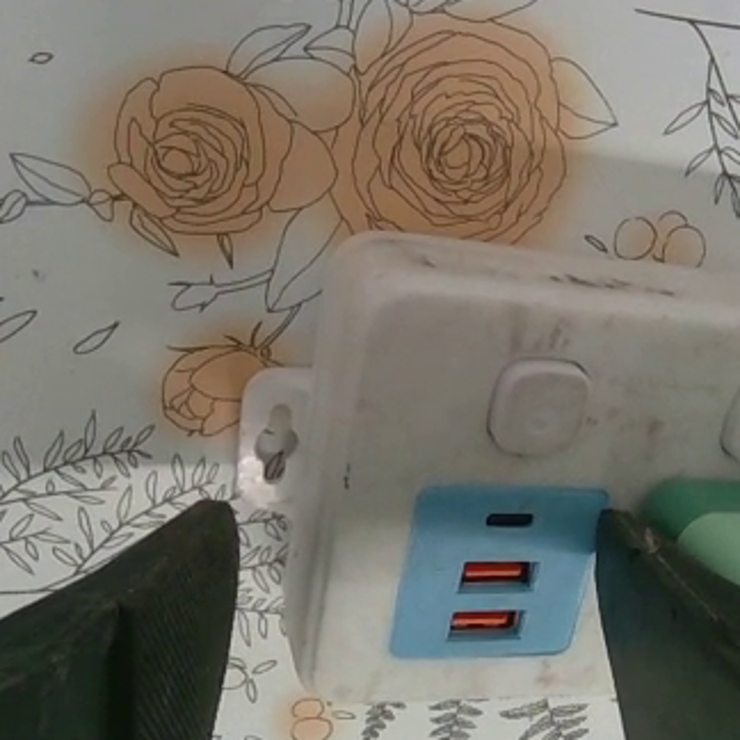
Sorting the image centre and the blue USB block located at column 496, row 569 by x descending, which comes first, the object or the centre? The object.
If you stood beside the camera facing the same way as the lens, which side is the blue USB block located at column 496, row 569 on, right or left? Right.
